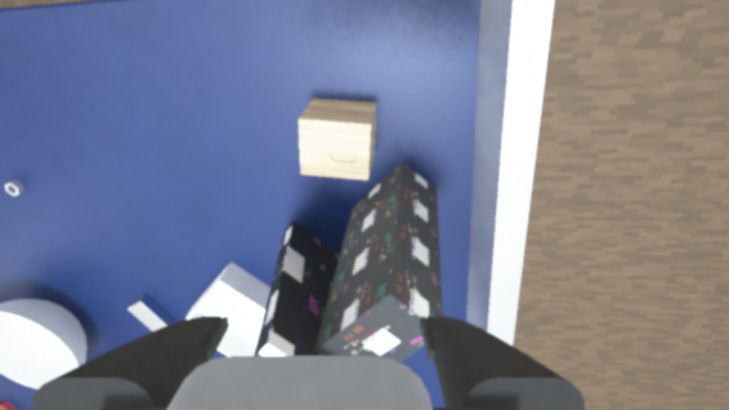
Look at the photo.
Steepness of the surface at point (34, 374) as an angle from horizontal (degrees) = 73
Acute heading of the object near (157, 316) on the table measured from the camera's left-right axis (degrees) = 55
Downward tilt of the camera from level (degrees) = 57
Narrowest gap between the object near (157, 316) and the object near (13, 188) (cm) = 20
